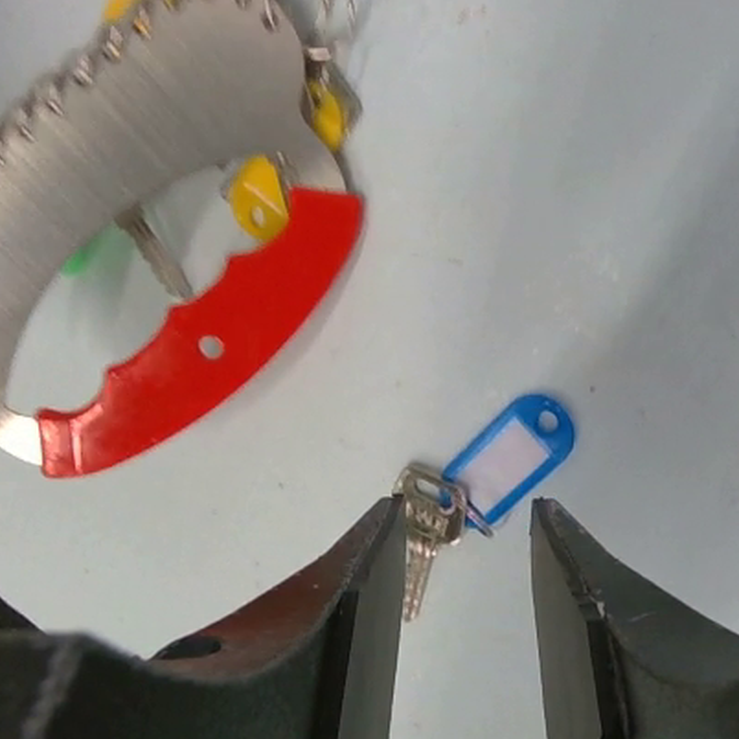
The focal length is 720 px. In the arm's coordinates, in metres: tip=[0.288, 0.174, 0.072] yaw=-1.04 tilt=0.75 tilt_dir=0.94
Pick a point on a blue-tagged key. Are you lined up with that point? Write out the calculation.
Blue-tagged key: pixel (528, 440)
Where the gripper would land if lowered vertically: (542, 444)
Offset right in the picture ≈ -0.005 m
Offset up in the picture ≈ 0.002 m
Picture right, in the arm's axes = (cos(yaw), sin(yaw)) = (cos(-1.04), sin(-1.04)) = (0.506, -0.862)
Picture up, in the arm's axes = (-sin(yaw), cos(yaw)) = (0.862, 0.506)
Move = offset right · picture right + offset up · picture up = -0.005 · (0.506, -0.862) + 0.002 · (0.862, 0.506) = (-0.001, 0.005) m
Target = tip + move = (0.288, 0.174) + (-0.001, 0.005) = (0.287, 0.179) m
Distance to move = √((-0.001)² + 0.005²) = 0.005 m
Lined up (within 0.02 m)? 0.005 < 0.02, so yes
